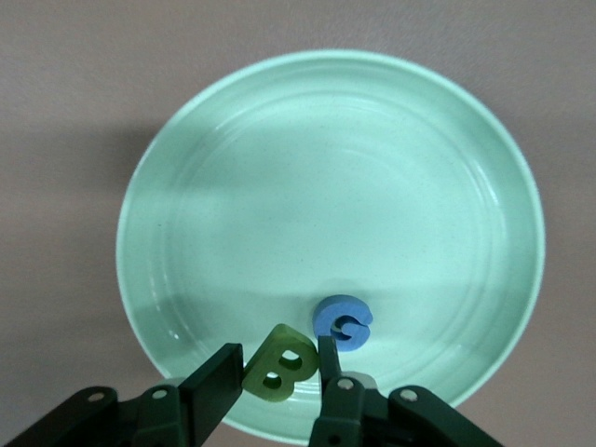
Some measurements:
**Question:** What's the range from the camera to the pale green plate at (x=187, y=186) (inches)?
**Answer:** 6.8

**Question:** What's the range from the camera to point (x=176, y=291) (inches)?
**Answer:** 7.4

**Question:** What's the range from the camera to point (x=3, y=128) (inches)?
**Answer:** 6.7

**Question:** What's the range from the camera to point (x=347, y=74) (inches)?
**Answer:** 5.9

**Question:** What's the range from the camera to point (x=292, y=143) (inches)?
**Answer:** 6.7

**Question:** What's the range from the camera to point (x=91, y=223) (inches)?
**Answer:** 7.3

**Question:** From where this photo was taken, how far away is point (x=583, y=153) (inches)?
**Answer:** 6.8

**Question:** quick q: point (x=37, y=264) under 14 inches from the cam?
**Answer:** Yes

